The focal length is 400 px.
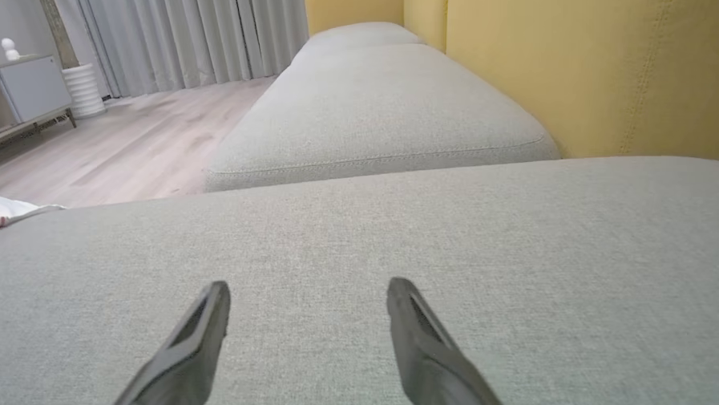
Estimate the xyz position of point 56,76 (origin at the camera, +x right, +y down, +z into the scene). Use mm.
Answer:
(-1994, -849, 2465)

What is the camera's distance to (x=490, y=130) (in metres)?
0.632

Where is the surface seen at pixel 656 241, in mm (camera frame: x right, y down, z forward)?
(193, 27, 281)

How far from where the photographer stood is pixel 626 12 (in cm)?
53.2

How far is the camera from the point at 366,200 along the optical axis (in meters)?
0.364

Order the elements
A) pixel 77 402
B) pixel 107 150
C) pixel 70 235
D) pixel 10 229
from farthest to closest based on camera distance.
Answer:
pixel 107 150
pixel 10 229
pixel 70 235
pixel 77 402

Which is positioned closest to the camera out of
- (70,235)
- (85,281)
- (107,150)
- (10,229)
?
(85,281)

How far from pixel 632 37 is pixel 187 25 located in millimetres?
3587

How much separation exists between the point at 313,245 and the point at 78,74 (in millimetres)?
3329

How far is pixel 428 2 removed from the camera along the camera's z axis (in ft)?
5.760

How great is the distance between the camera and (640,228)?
29.7cm

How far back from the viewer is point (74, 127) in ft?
8.672

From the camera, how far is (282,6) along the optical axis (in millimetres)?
3357

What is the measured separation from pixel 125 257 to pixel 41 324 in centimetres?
8.1

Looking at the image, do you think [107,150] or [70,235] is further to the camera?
[107,150]

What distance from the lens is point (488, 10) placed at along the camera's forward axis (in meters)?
1.029

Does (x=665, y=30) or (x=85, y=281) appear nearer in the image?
(x=85, y=281)

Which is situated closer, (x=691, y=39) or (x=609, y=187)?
(x=609, y=187)

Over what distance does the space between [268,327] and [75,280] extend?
17.3 centimetres

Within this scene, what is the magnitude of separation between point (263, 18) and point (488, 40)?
2.828m

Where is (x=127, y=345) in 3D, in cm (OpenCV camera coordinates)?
(-13.4, 8.2, 20.5)

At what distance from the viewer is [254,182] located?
0.604m

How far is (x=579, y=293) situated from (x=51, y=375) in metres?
0.301
